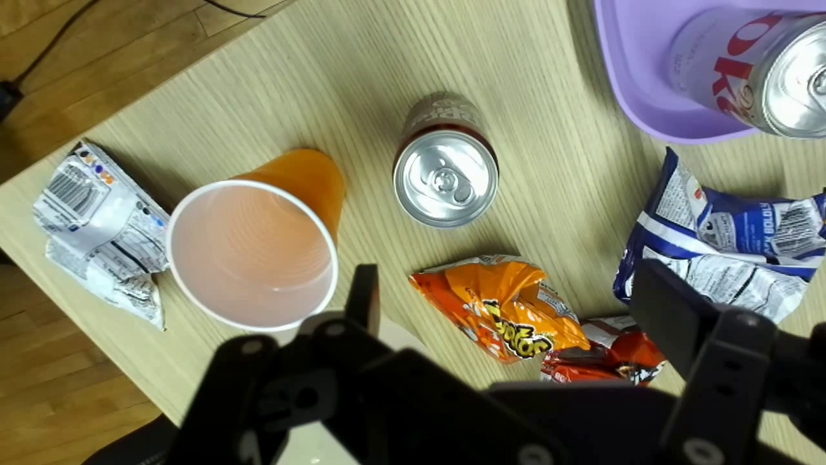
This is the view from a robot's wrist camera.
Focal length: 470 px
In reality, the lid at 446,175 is 0.05 meters wide.
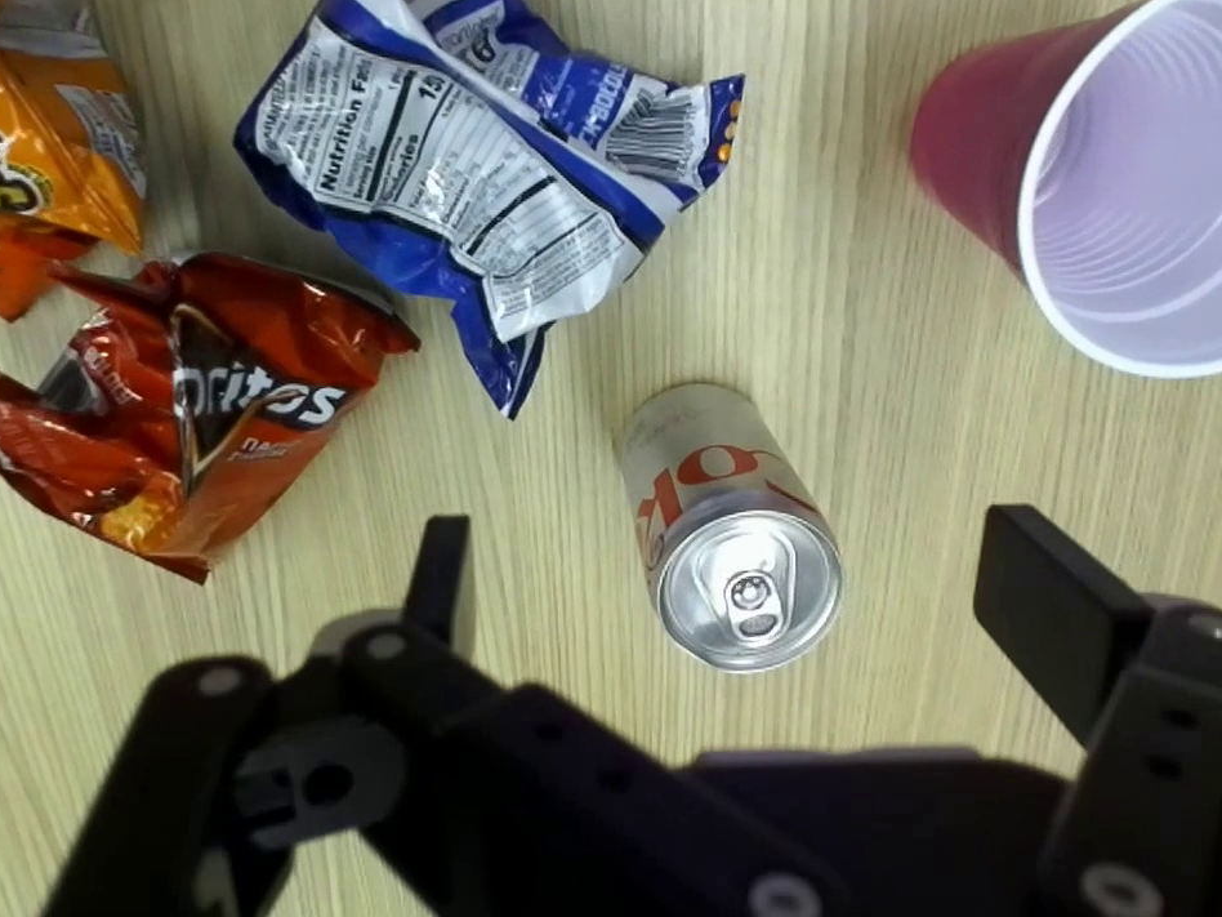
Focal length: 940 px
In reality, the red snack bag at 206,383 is 0.10 meters wide.
